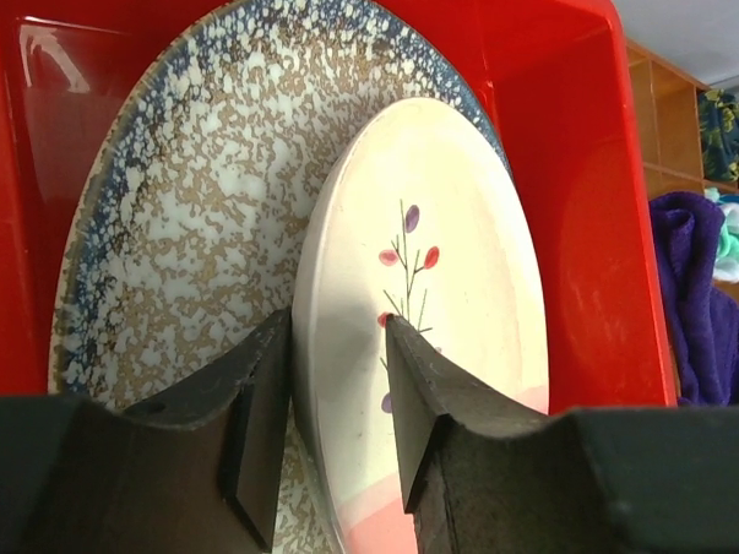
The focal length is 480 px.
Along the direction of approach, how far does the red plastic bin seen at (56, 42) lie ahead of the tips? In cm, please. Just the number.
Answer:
8.1
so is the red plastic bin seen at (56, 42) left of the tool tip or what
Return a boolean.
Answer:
true
